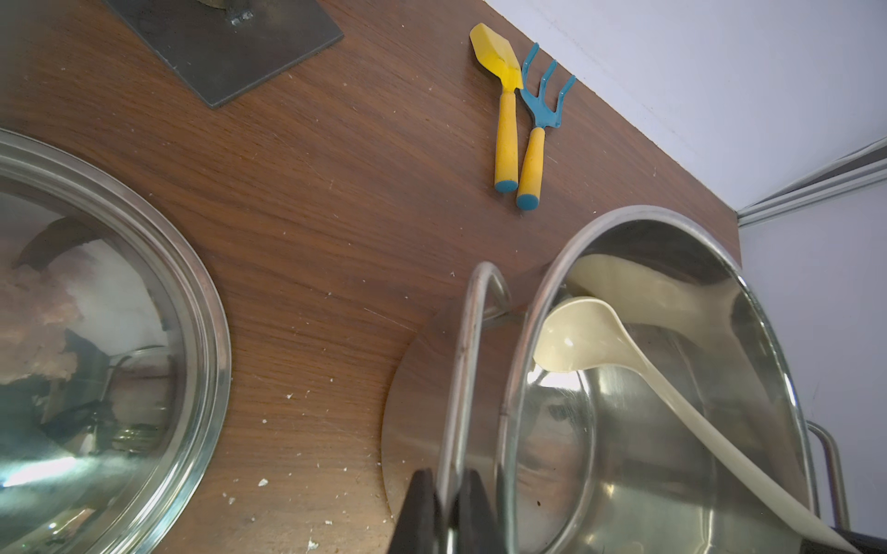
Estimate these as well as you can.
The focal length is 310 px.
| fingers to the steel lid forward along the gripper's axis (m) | 0.092 |
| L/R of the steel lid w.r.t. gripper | left |
